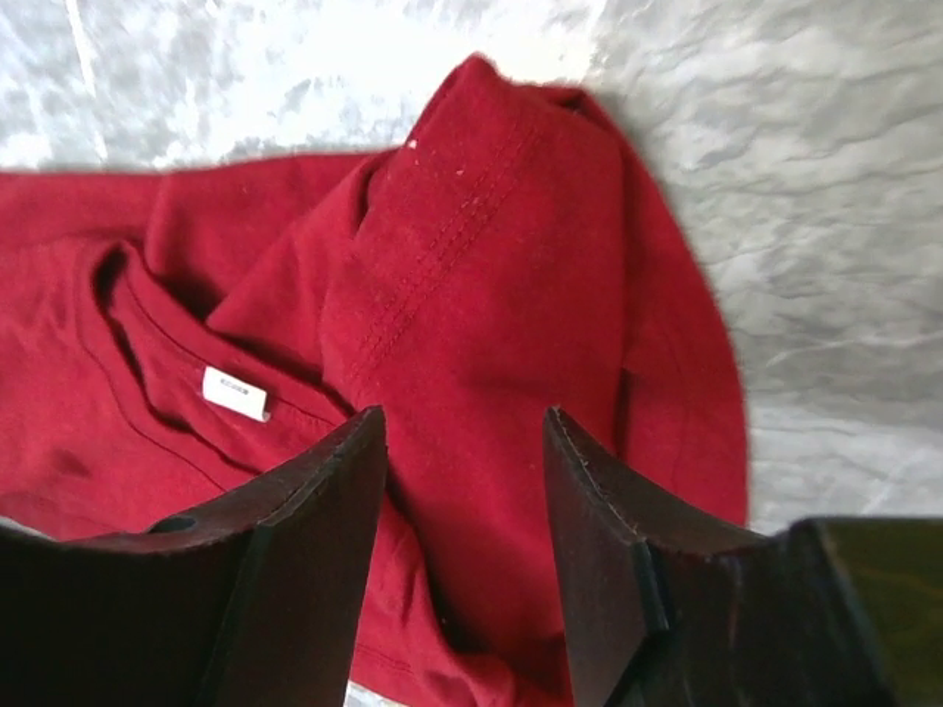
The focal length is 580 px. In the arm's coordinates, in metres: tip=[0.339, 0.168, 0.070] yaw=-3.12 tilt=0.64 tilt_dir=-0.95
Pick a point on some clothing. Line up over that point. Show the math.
Clothing: at (476, 276)
Spot straight below the gripper: (495, 389)
Gap right in the picture: about -0.004 m
Gap up in the picture: about 0.034 m
Picture right, in the arm's axes = (cos(yaw), sin(yaw)) = (cos(-3.12), sin(-3.12)) = (-1.000, -0.022)
Picture up, in the arm's axes = (-sin(yaw), cos(yaw)) = (0.022, -1.000)
Move = gap right * picture right + gap up * picture up = -0.004 * (-1.000, -0.022) + 0.034 * (0.022, -1.000) = (0.005, -0.034) m
New position = tip + move = (0.339, 0.168) + (0.005, -0.034) = (0.344, 0.134) m
Length of the move = sqrt(0.005^2 + (-0.034)^2) = 0.034 m
Lined up before the move (within 0.02 m)? 0.034 >= 0.02, so no
